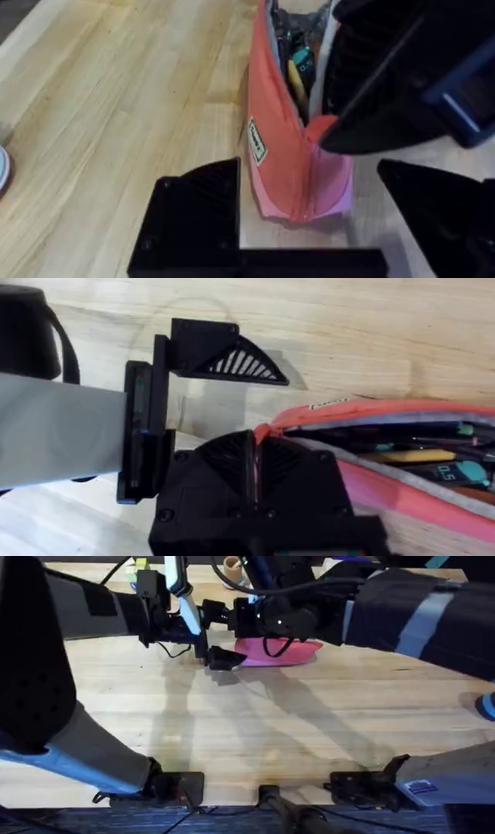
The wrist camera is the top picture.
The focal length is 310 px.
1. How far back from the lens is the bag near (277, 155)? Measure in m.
0.218 metres
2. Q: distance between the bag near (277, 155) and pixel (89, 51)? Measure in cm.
28.5 centimetres
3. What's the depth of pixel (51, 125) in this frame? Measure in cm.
30.6 centimetres
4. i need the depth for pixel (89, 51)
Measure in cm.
36.6 centimetres
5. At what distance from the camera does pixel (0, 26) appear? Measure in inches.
60.0 inches
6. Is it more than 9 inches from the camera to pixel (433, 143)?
yes
